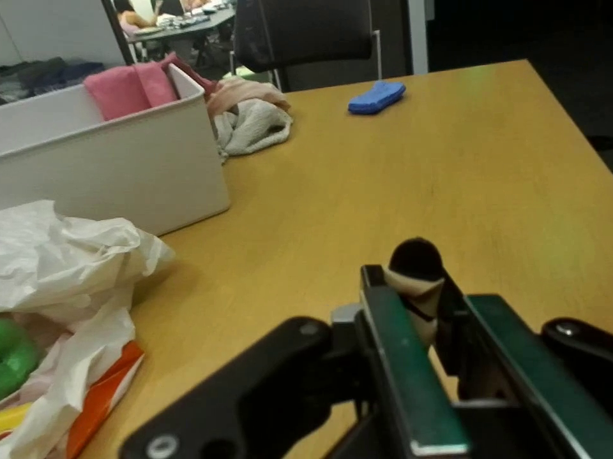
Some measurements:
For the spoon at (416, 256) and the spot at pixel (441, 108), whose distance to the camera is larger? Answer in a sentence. In this photo, of the spoon at (416, 256) and the spot at pixel (441, 108), the more distant one is the spot at pixel (441, 108).
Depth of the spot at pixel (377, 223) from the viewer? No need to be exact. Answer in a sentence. Measured from the camera, the spot at pixel (377, 223) is 0.54 meters away.
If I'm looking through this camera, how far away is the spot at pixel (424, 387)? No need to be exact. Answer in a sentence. Along the camera's viewing axis, the spot at pixel (424, 387) is 0.09 meters out.
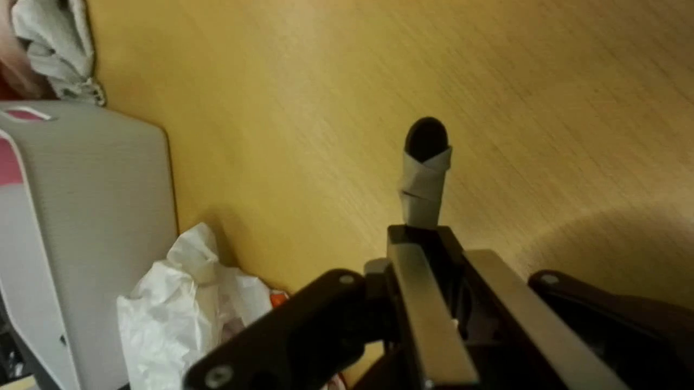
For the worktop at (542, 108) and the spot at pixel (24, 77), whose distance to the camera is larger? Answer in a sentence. In this photo, of the worktop at (542, 108) and the spot at pixel (24, 77), the more distant one is the spot at pixel (24, 77).
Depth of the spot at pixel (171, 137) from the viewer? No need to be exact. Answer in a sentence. Measured from the camera, the spot at pixel (171, 137) is 0.52 meters away.
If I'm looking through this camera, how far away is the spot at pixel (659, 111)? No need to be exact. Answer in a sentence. Along the camera's viewing axis, the spot at pixel (659, 111) is 0.21 meters out.
